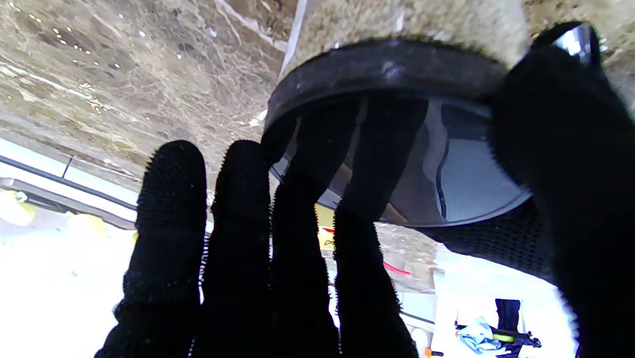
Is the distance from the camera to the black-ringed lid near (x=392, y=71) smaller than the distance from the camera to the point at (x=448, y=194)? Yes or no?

Yes

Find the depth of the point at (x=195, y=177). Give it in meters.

0.096 m or so.

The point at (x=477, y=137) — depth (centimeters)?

The camera is 8.8 cm from the point at (x=477, y=137).

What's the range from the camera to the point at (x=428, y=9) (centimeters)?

Roughly 8.6 cm from the viewpoint.

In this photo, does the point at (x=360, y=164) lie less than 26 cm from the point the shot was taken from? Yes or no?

Yes

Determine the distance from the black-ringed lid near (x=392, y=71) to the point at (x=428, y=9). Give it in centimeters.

About 1.9 cm, straight-line.

